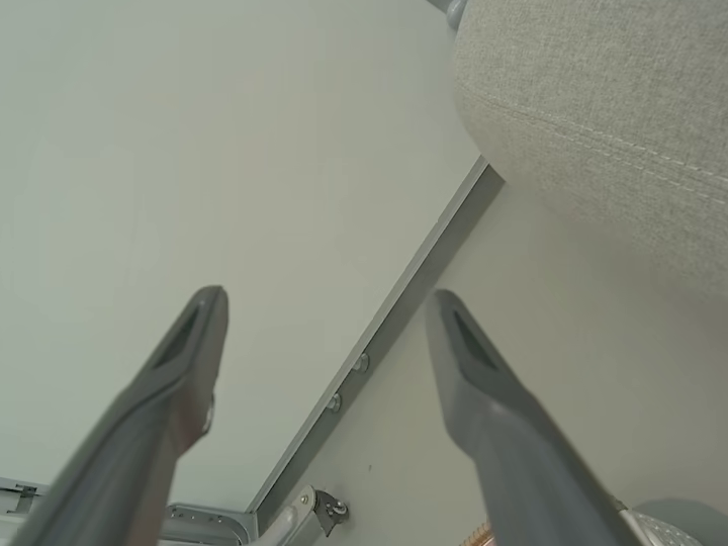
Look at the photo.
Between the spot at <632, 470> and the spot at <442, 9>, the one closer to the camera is the spot at <632, 470>.
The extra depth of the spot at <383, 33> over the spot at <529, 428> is 57cm.
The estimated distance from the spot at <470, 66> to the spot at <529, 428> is 34cm.
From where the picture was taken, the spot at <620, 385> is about 56cm away.
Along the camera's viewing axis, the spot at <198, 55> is 59cm out.
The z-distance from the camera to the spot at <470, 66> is 36cm.
